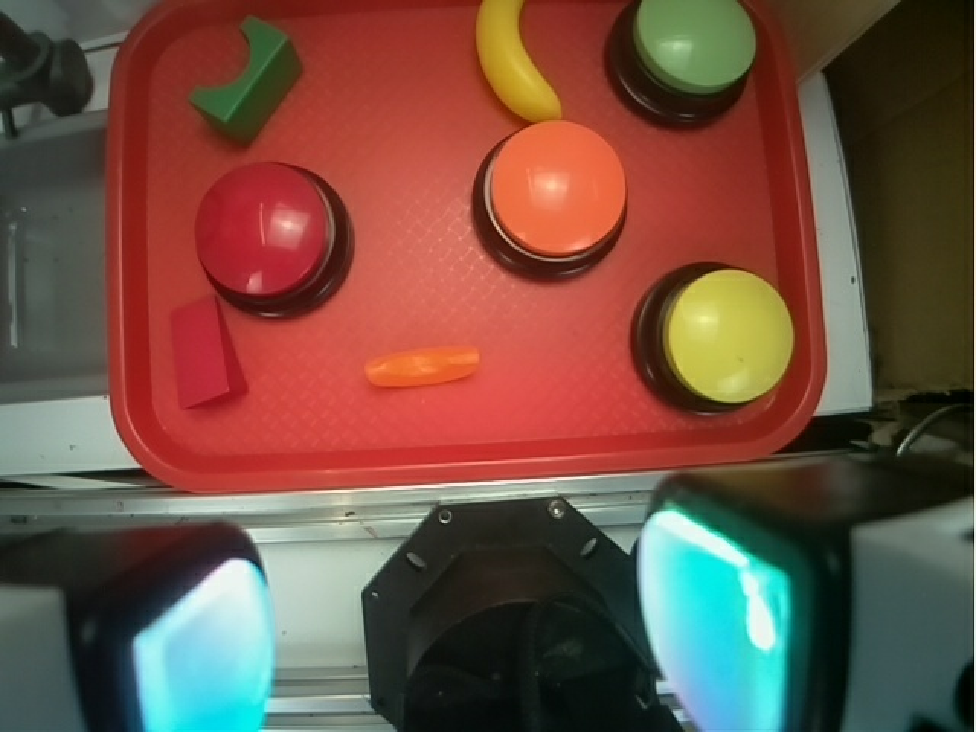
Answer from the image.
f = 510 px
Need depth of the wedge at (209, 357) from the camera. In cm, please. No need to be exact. 27 centimetres
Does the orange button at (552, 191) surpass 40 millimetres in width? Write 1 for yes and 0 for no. 1
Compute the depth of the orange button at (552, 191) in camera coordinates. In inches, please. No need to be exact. 10 inches
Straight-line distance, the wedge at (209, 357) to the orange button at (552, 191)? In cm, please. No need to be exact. 20 centimetres
